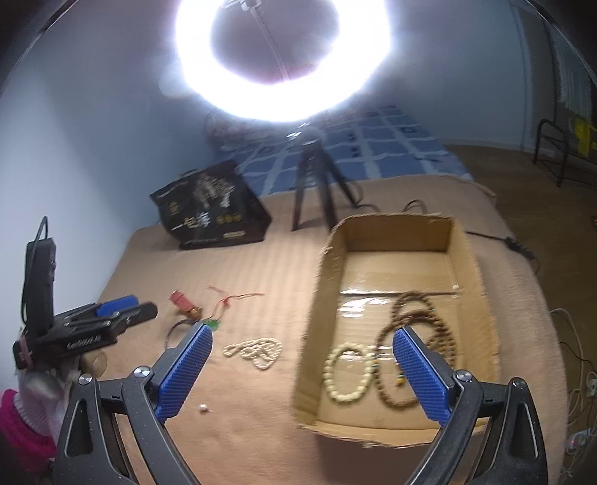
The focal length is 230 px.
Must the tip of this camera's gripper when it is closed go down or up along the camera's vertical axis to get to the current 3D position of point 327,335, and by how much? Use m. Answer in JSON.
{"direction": "down", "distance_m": 0.048}

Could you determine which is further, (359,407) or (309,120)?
(309,120)

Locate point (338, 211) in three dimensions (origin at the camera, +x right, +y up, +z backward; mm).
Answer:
(74, 92, -431)

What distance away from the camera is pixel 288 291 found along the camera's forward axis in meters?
0.329

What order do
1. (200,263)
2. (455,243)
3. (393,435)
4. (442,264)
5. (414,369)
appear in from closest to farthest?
1. (414,369)
2. (393,435)
3. (455,243)
4. (442,264)
5. (200,263)

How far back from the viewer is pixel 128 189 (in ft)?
1.960

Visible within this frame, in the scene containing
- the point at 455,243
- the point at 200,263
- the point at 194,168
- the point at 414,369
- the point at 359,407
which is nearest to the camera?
the point at 414,369

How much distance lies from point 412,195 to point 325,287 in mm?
292

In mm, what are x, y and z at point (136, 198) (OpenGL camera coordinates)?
(-575, 213, -633)

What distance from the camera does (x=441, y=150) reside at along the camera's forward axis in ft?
1.789

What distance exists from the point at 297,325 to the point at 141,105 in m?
0.962

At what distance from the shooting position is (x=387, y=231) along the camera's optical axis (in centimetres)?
30.3

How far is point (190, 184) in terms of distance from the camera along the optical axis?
384 mm

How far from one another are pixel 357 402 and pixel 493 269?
0.265 meters

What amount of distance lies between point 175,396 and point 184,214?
0.445 metres

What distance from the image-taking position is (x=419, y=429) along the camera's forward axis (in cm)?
15.3

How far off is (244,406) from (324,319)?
142mm

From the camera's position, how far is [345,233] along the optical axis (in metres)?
0.317

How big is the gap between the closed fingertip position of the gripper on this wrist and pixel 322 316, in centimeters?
11.7

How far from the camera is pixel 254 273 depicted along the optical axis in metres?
0.374

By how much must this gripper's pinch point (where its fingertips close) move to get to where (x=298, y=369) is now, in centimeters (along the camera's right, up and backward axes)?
(-0.3, -5.9, -5.2)

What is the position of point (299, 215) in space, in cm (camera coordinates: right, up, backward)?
(-0.2, 8.0, -40.8)

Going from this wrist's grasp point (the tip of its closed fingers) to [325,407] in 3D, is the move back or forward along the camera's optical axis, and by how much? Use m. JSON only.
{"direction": "forward", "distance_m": 0.070}

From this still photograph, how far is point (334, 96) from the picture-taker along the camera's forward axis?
0.720 feet

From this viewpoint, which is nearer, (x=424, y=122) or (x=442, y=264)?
(x=442, y=264)

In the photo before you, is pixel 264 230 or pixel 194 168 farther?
pixel 194 168

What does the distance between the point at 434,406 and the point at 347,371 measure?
0.565 ft
